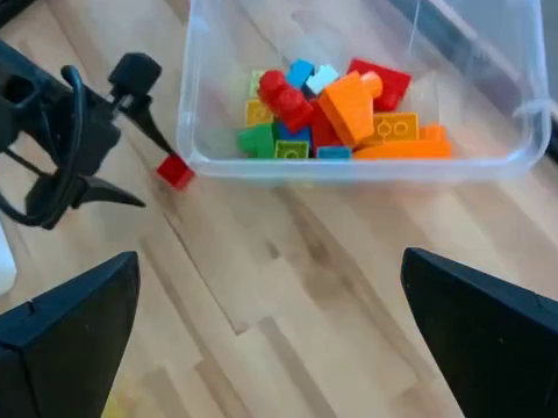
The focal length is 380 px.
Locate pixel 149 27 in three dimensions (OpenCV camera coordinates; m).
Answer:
(-0.174, -0.244, 0.492)

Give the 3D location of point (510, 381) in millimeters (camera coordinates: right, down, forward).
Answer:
(43, 32, 74)

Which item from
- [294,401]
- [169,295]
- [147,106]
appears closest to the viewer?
[147,106]

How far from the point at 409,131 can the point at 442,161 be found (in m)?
0.142

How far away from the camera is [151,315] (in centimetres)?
41.5

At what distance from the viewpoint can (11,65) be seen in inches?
10.37

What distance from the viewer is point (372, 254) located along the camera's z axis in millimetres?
399

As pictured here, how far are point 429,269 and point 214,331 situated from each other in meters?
0.345

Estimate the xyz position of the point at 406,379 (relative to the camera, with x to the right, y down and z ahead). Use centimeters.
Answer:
(12.1, 16.3, 37.2)

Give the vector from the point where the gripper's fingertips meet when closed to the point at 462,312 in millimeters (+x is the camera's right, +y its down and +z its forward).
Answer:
(40, 4, -23)

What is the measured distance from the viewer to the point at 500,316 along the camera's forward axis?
0.249ft

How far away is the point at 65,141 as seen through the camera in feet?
0.943

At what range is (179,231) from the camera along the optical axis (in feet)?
1.411

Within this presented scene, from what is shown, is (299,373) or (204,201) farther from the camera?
(204,201)

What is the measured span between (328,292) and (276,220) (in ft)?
0.308

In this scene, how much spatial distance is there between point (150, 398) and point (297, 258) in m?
0.220

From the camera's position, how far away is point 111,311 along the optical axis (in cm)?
8.3

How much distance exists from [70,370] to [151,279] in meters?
0.375

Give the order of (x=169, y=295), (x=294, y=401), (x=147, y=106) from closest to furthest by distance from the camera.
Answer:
(x=147, y=106), (x=294, y=401), (x=169, y=295)

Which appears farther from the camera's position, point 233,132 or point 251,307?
point 233,132

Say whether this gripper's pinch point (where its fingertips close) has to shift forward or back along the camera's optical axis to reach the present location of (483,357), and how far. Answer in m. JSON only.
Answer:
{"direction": "back", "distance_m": 0.029}

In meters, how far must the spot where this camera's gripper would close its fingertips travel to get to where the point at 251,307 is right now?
0.308

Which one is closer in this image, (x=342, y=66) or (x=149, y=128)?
(x=149, y=128)

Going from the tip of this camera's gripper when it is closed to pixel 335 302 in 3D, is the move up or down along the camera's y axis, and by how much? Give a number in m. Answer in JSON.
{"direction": "down", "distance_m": 0.077}

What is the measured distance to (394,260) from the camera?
39.6 centimetres

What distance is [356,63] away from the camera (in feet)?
1.323

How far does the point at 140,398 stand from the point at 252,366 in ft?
0.432
